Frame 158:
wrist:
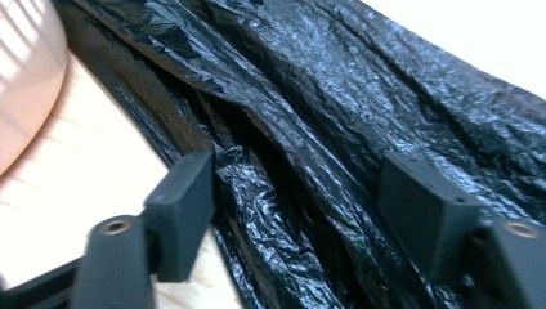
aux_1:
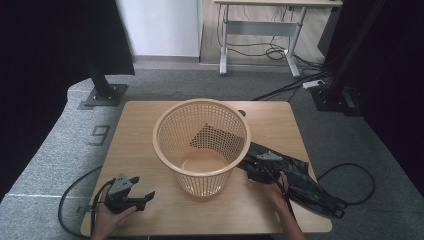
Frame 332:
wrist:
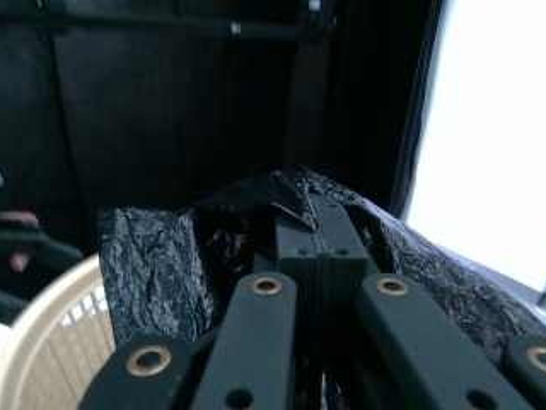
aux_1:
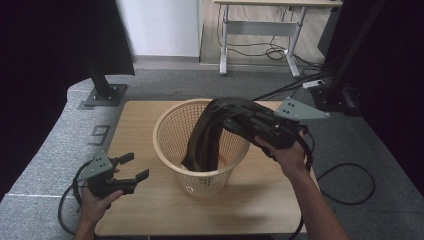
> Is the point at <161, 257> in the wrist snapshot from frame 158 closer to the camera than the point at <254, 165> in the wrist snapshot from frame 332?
yep
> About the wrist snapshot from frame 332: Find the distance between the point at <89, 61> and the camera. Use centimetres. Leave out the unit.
108.0
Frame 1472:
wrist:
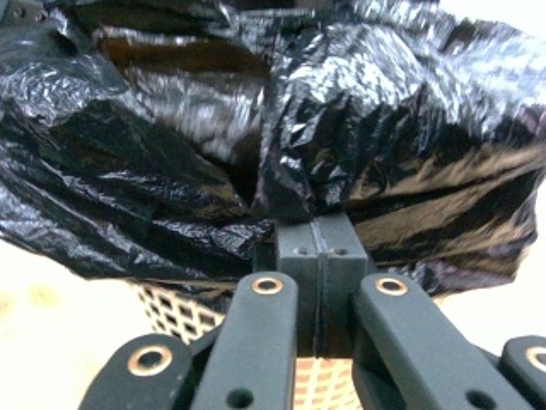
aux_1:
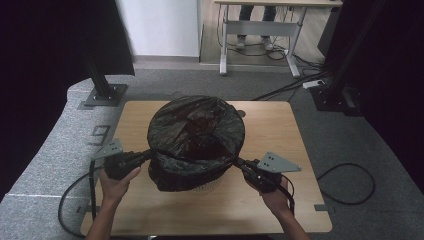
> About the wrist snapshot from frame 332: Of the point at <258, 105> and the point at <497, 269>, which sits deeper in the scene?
point at <497, 269>
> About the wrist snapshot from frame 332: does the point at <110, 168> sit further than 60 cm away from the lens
yep
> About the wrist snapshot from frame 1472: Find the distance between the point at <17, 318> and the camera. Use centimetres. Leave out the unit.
35.7
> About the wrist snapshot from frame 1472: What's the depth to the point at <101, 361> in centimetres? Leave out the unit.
32.0
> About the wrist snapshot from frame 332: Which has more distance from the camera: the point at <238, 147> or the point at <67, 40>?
point at <238, 147>
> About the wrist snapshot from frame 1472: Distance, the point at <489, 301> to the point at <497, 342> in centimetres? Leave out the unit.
5.7
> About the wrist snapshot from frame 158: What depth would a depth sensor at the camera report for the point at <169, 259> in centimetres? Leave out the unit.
7.3
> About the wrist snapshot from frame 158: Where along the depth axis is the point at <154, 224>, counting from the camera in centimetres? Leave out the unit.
7.2
